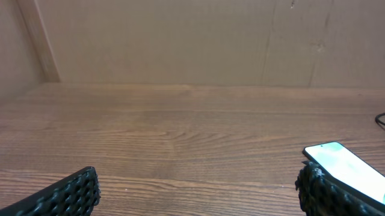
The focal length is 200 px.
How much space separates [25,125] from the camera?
0.437m

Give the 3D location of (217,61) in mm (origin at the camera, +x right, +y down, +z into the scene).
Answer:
(73, -141, 586)

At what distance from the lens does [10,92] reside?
1.872ft

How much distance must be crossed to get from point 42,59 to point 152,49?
0.368 meters

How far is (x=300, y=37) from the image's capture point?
0.538 meters

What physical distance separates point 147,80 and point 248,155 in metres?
0.416

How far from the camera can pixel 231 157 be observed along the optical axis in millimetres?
342

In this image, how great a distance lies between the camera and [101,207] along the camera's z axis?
0.263m

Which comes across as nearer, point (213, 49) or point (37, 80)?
point (213, 49)

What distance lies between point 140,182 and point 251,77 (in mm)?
449

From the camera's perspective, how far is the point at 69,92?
0.588 m

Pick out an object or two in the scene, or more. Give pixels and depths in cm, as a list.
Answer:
- phone (346, 168): 30.4 cm
- brown cardboard wall (181, 42): 56.8 cm

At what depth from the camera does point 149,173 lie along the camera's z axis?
314 millimetres

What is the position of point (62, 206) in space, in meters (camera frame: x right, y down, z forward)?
(-0.046, 0.034, 0.068)

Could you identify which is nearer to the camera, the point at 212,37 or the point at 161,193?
the point at 161,193

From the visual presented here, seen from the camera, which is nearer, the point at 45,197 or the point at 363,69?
the point at 45,197

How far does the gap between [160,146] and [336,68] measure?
0.557 m

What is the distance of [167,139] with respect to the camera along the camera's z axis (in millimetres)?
388
